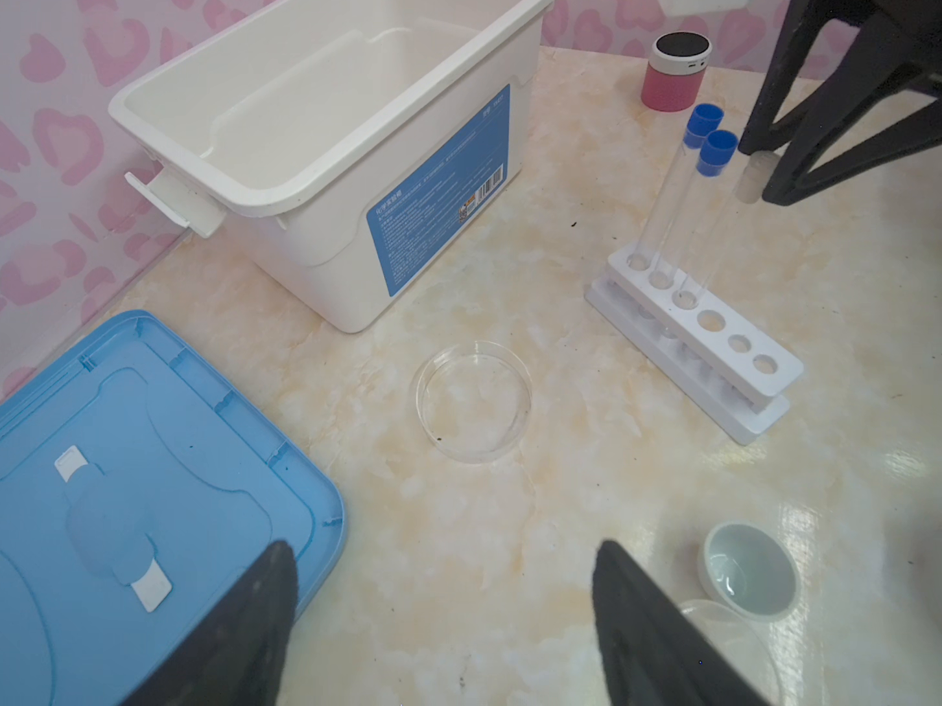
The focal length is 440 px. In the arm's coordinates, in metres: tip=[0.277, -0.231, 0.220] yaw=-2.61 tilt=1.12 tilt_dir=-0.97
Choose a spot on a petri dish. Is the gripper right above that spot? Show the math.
Petri dish: at (475, 391)
Spot straight below the gripper: (486, 633)
Gap right in the image: about 0.003 m
Gap up in the image: about 0.151 m
Image right, in the arm's axes = (cos(yaw), sin(yaw)) = (cos(-2.61), sin(-2.61)) = (-0.862, -0.507)
Image up, in the arm's axes = (-sin(yaw), cos(yaw)) = (0.507, -0.862)
Move = gap right * image right + gap up * image up = 0.003 * (-0.862, -0.507) + 0.151 * (0.507, -0.862) = (0.074, -0.132) m
New position = tip + move = (0.277, -0.231) + (0.074, -0.132) = (0.351, -0.363) m
Length of the move = sqrt(0.074^2 + (-0.132)^2) = 0.151 m
Lined up (within 0.02 m)? 0.151 >= 0.02, so no
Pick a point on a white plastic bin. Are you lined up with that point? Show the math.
White plastic bin: at (341, 197)
Spot straight below the gripper: (486, 633)
Gap right in the image: about -0.071 m
Gap up in the image: about 0.217 m
Image right, in the arm's axes = (cos(yaw), sin(yaw)) = (cos(-2.61), sin(-2.61)) = (-0.862, -0.507)
Image up, in the arm's axes = (-sin(yaw), cos(yaw)) = (0.507, -0.862)
Move = gap right * image right + gap up * image up = -0.071 * (-0.862, -0.507) + 0.217 * (0.507, -0.862) = (0.171, -0.151) m
New position = tip + move = (0.277, -0.231) + (0.171, -0.151) = (0.448, -0.382) m
Length of the move = sqrt(0.171^2 + (-0.151)^2) = 0.228 m
Lined up (within 0.02 m)? 0.228 >= 0.02, so no
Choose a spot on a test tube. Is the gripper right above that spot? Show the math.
Test tube: at (704, 118)
Spot straight below the gripper: (486, 633)
Gap right in the image: about 0.145 m
Gap up in the image: about 0.206 m
Image right, in the arm's axes = (cos(yaw), sin(yaw)) = (cos(-2.61), sin(-2.61)) = (-0.862, -0.507)
Image up, in the arm's axes = (-sin(yaw), cos(yaw)) = (0.507, -0.862)
Move = gap right * image right + gap up * image up = 0.145 * (-0.862, -0.507) + 0.206 * (0.507, -0.862) = (-0.021, -0.251) m
New position = tip + move = (0.277, -0.231) + (-0.021, -0.251) = (0.256, -0.482) m
Length of the move = sqrt((-0.021)^2 + (-0.251)^2) = 0.252 m
Lined up (within 0.02 m)? 0.252 >= 0.02, so no
